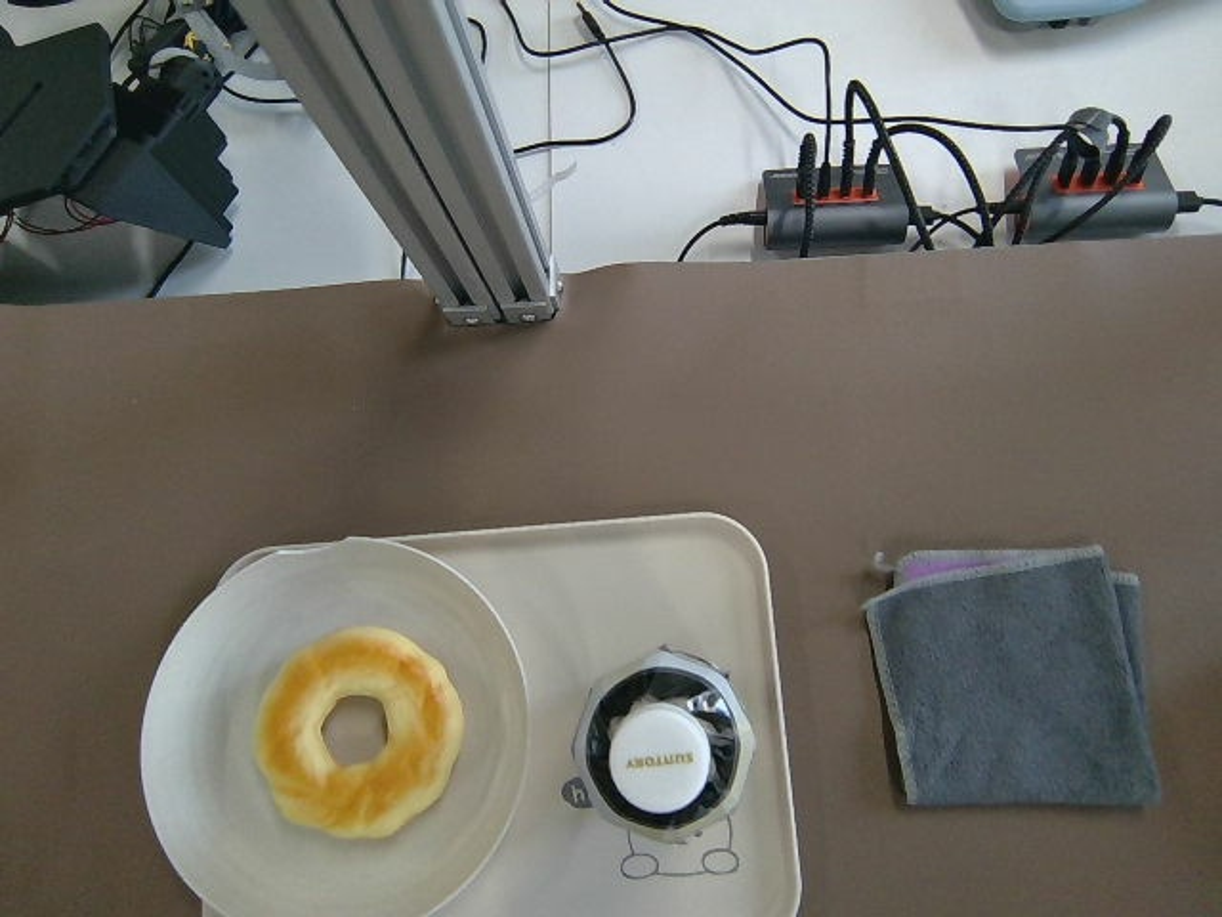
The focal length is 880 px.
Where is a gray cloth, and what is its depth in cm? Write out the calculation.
Position in the image: (1007, 650)
Edges: (881, 682), (1142, 676)
Span in pixels = sqrt((1142 - 881)^2 + (682 - 676)^2) = 261 px
Physical span ≈ 13.0 cm
Depth = focal length * physical span / span in pixels = 880 * 13.0 / 261 = 43.8 cm
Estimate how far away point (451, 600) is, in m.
0.47
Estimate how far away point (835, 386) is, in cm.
49.9
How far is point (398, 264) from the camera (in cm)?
65.4
